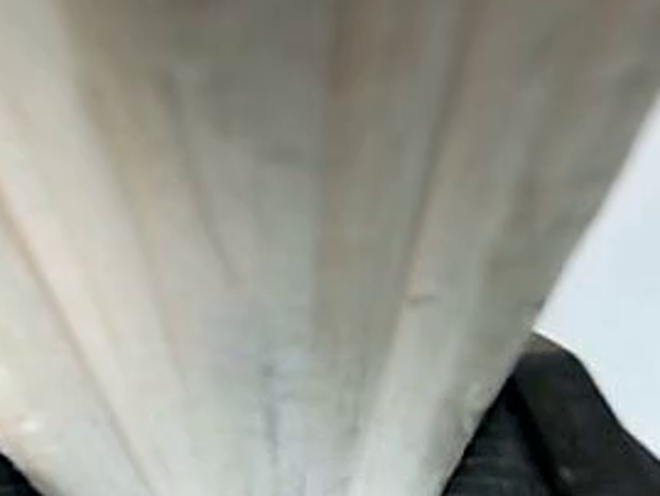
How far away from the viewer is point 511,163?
0.155 feet

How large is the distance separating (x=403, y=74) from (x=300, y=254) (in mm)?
13

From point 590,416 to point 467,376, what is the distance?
0.013m

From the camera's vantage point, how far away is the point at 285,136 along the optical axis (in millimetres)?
41

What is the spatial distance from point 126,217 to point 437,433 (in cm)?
3.8

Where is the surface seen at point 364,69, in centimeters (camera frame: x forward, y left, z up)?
(4.0, -0.2, 0.9)

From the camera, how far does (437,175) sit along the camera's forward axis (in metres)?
0.046

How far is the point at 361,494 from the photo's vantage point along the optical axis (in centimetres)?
7.1

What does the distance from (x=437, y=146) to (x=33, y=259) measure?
2.6 cm

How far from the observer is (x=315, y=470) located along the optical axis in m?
0.065

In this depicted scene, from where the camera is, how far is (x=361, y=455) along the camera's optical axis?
6.6 cm

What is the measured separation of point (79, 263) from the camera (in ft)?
0.153

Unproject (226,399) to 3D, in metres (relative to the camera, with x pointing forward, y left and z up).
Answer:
(0.056, 0.008, -0.012)

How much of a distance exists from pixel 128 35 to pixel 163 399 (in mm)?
30

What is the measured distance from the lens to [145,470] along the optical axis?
6.3cm

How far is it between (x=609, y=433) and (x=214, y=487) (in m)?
0.035

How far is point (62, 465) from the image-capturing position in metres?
0.063

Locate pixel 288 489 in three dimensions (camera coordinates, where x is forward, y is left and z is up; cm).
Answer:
(6.7, 0.4, -2.2)
